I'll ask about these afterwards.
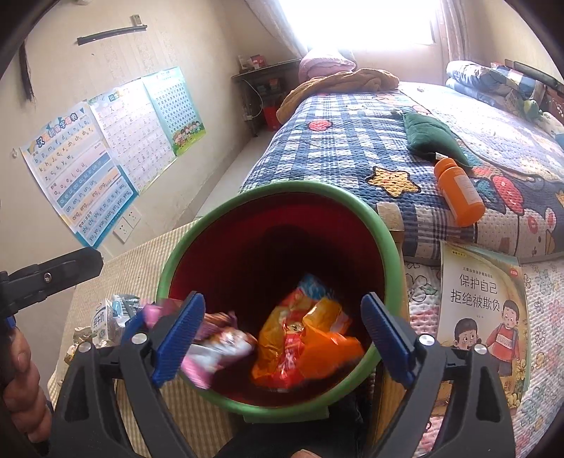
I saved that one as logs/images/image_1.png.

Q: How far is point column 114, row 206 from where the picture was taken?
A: About 30.5 inches
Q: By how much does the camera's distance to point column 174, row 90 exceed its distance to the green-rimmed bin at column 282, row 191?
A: About 31.5 inches
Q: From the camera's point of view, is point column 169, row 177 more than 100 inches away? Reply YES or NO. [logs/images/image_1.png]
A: NO
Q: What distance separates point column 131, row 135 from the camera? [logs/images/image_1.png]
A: About 32.4 inches
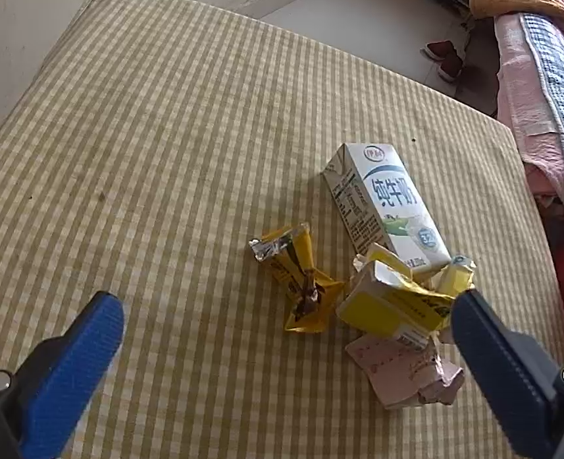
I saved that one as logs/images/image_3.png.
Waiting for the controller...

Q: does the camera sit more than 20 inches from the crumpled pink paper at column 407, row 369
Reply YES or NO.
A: NO
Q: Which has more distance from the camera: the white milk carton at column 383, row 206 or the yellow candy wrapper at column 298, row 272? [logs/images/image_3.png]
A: The white milk carton
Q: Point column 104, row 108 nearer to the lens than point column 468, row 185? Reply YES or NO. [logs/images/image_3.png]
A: YES
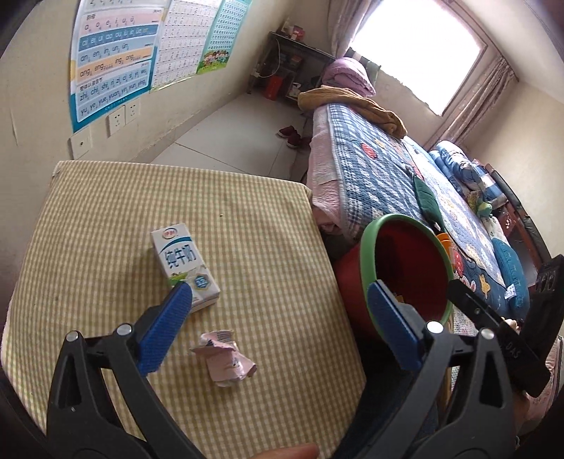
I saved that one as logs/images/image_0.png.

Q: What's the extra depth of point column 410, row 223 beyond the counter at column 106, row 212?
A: About 4.3 inches
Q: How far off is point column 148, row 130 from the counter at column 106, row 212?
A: About 29.3 inches
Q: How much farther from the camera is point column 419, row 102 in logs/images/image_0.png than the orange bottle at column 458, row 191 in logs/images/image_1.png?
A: 69.2 inches
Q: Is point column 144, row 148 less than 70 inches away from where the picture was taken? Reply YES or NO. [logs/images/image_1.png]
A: YES
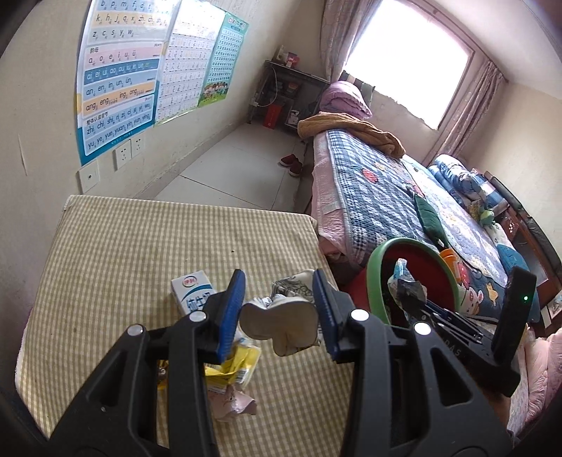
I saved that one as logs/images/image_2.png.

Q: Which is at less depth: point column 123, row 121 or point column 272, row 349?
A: Point column 272, row 349
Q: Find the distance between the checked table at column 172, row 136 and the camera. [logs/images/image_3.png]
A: About 11.5 inches
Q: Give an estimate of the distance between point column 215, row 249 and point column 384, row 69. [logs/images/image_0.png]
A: About 106.6 inches
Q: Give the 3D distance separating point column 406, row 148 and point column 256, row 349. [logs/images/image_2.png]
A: About 118.5 inches
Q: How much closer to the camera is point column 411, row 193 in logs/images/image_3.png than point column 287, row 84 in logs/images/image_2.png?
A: 70.9 inches
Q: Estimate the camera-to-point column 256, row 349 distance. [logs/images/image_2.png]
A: About 8.9 inches
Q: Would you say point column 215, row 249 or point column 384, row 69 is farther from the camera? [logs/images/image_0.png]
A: Point column 384, row 69
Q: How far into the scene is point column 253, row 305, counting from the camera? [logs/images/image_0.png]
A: About 11.2 inches
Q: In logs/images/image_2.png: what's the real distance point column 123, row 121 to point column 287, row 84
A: About 80.9 inches
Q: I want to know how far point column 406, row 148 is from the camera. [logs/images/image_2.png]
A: About 95.4 inches
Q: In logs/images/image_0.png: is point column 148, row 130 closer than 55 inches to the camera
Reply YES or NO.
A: YES
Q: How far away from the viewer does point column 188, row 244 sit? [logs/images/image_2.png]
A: About 13.7 inches
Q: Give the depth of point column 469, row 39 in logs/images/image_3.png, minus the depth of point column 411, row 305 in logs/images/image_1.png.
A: 60.3 inches
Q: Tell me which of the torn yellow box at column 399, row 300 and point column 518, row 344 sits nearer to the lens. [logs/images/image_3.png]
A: Point column 518, row 344
